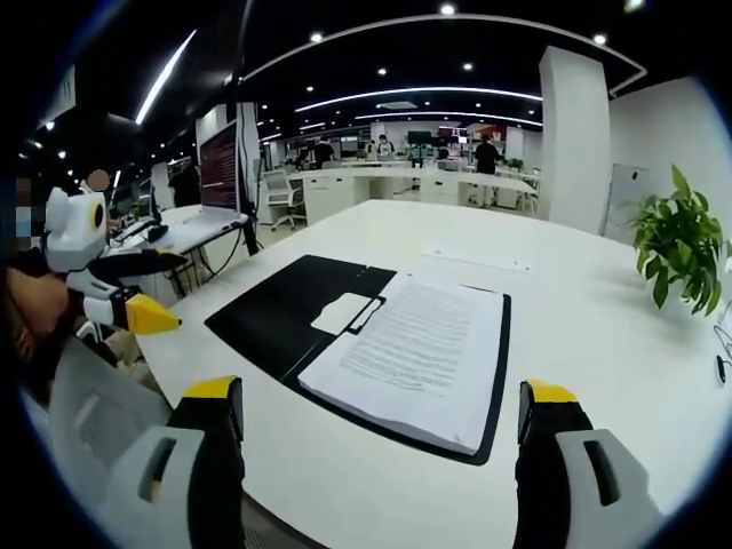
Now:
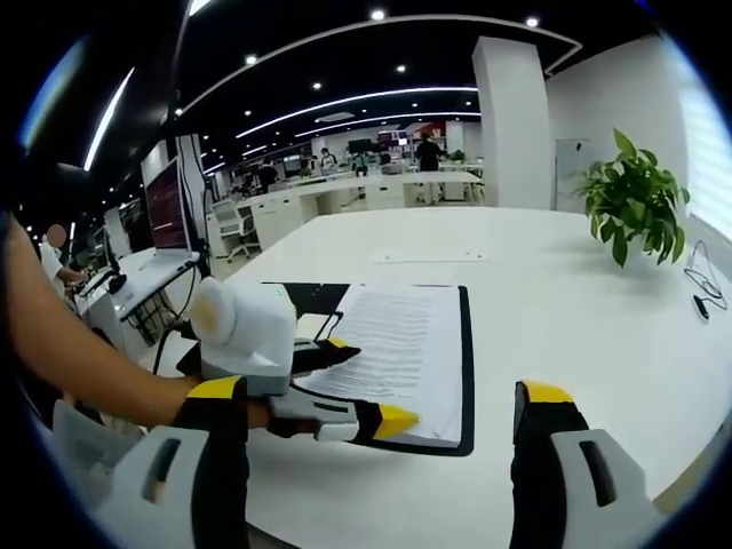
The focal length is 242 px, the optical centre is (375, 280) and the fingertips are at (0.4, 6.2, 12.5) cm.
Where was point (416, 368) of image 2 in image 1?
[452, 369]
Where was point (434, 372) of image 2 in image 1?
[467, 375]
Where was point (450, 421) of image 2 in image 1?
[473, 428]
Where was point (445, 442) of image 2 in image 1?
[463, 447]
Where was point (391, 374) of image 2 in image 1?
[426, 369]
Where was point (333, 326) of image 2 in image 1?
[374, 310]
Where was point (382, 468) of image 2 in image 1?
[397, 461]
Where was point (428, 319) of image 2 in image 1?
[469, 321]
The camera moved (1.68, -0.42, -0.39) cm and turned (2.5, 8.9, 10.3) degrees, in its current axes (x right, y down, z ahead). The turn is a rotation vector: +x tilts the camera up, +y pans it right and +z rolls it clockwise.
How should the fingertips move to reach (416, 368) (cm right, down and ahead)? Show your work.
In image 1: (452, 369)
Lens distortion: too large to triangulate
Estimated depth ≈ 27.7 cm
Right of the camera ≈ 5.0 cm
Down from the camera ≈ 10.7 cm
Offset = (right, down, depth) - fingertips = (5.0, 10.7, 27.7) - (0.4, 6.2, 12.5) = (4.6, 4.5, 15.2) cm
Would the fingertips close on that exact spot? no
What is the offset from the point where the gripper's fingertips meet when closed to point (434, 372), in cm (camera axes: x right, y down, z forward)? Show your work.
In image 1: (467, 375)
Lens distortion: too large to triangulate
Estimated depth ≈ 26.8 cm
Right of the camera ≈ 7.0 cm
Down from the camera ≈ 10.9 cm
Offset = (right, down, depth) - fingertips = (7.0, 10.9, 26.8) - (0.4, 6.2, 12.5) = (6.6, 4.7, 14.3) cm
Would the fingertips close on that exact spot? no
